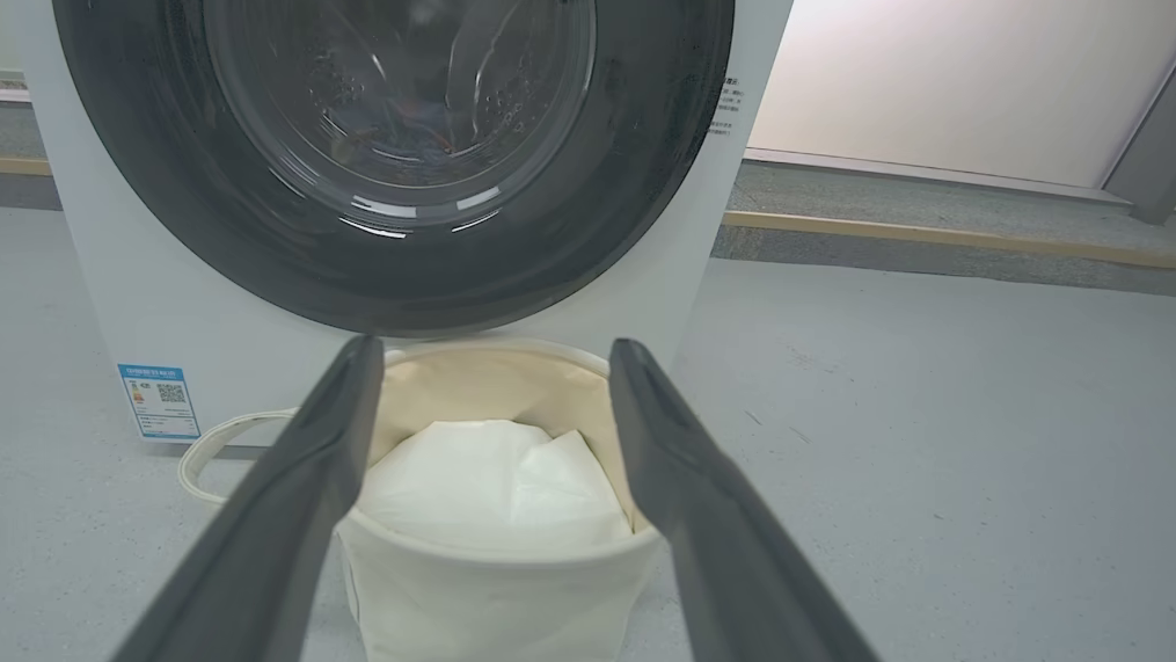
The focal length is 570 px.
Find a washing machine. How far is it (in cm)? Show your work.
Pixel: (395, 94)
Opposite edges: (50, 163), (738, 163)
Apparent size = 738 − 50 = 688 px
Real size ≈ 59.3 cm
Depth = focal length × real size / apparent size = 570 × 59.3 / 688 = 49.1 cm
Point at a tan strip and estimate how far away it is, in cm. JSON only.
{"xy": [1122, 254], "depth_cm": 141.0}
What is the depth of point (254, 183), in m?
0.480
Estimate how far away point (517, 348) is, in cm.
59.8
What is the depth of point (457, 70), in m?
0.469
